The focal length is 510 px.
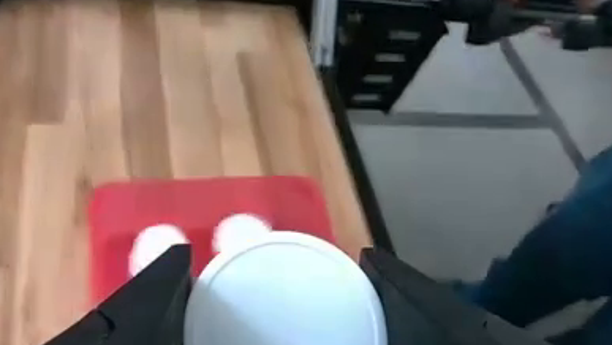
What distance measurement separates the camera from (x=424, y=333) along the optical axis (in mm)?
80

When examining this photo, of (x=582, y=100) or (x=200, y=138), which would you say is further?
(x=582, y=100)

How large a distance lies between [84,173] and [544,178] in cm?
185.9

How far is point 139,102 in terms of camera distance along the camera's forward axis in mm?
508

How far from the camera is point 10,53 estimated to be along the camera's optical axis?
48.8 cm

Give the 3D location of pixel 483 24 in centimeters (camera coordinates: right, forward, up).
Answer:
(21.8, 68.0, 18.5)

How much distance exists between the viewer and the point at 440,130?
6.400 ft

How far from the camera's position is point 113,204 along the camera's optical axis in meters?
0.38

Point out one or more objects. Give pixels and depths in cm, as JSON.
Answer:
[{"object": "round white cap", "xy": [285, 337], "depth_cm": 8.6}]

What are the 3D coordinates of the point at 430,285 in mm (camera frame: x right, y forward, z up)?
(21, 90, -19)

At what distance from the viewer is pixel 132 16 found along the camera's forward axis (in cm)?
57.2

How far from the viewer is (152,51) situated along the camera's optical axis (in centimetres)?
55.3

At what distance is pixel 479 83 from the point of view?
2.20 m

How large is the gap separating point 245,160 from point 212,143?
0.04m

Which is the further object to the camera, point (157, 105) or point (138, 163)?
point (157, 105)

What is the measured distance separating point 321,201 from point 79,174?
0.22m

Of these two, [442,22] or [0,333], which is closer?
[0,333]

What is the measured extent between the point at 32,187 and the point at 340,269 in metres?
0.40
